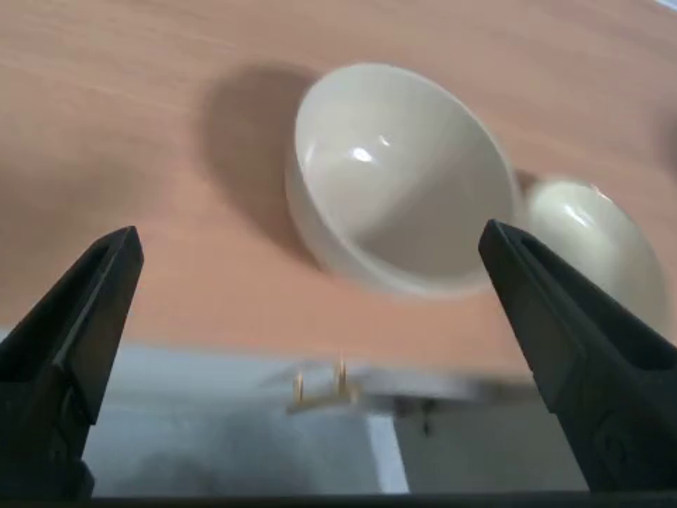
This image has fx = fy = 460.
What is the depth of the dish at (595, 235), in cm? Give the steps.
Real size ≈ 13.7 cm
Endpoints: (533, 186), (666, 291)
Size in pixels = √((666 - 533)² + (291 - 186)²) = 169 px
Depth = focal length · real size / size in pixels = 460 · 13.7 / 169 = 37.3 cm
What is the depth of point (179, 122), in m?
0.264
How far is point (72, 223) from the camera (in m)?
0.214
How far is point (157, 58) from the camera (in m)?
0.277
